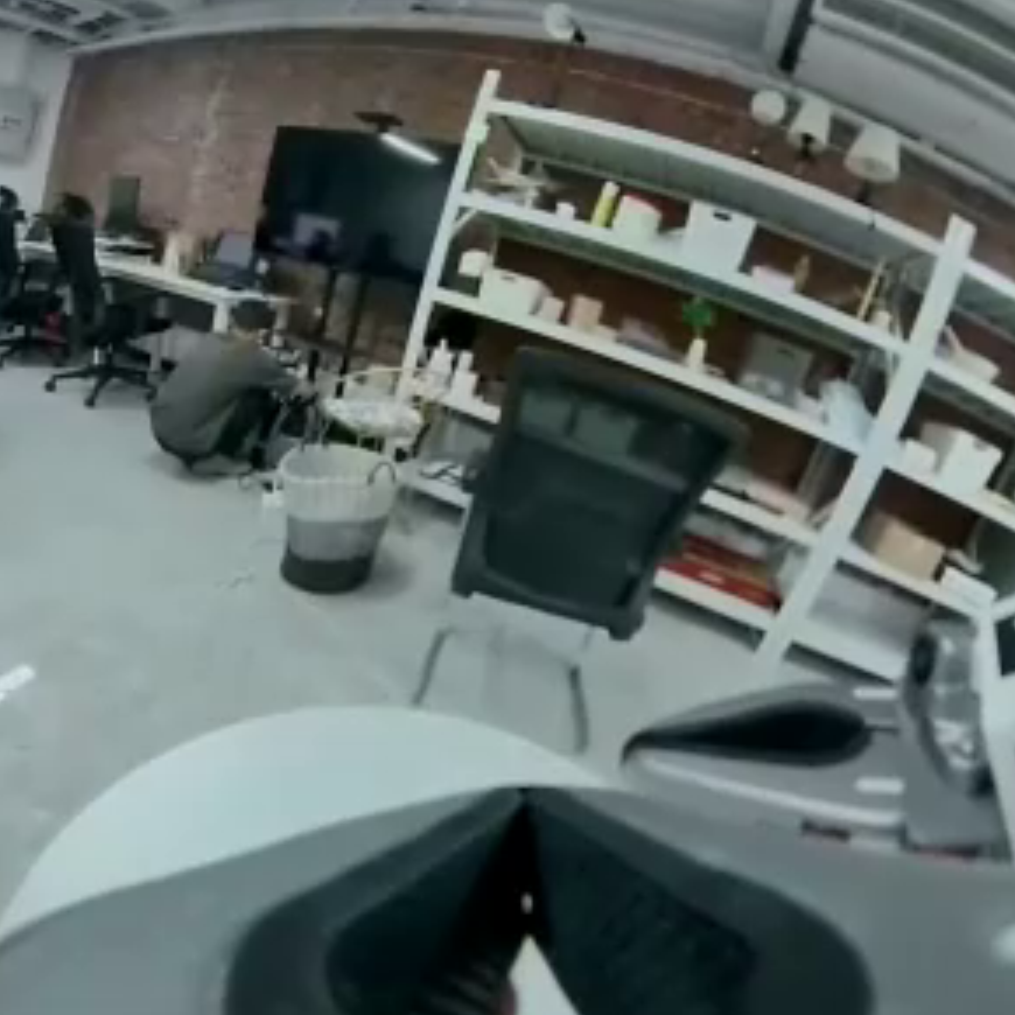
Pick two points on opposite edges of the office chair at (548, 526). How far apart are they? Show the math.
Physical span ≈ 45.0 cm
Edges: (473, 487), (653, 580)
Span in the image = √((653 - 473)² + (580 - 487)²) = 203 px
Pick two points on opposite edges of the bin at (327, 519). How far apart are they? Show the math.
Physical span ≈ 32.1 cm
Edges: (285, 516), (390, 516)
Span in the image = 390 - 285 = 105 px
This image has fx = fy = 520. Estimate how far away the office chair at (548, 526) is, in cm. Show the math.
Depth = focal length × physical span / span in the image = 520 × 45.0 / 203 = 115.3 cm
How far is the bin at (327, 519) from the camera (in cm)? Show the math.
Depth = focal length × physical span / span in the image = 520 × 32.1 / 105 = 159.0 cm
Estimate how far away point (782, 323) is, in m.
2.12
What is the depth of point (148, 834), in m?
0.28
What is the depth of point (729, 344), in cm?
224.0
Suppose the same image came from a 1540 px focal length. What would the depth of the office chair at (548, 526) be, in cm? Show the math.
Depth = focal length × physical span / span in the image = 1540 × 45.0 / 203 = 341.4 cm
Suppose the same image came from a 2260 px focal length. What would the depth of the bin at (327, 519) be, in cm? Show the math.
Depth = focal length × physical span / span in the image = 2260 × 32.1 / 105 = 690.9 cm
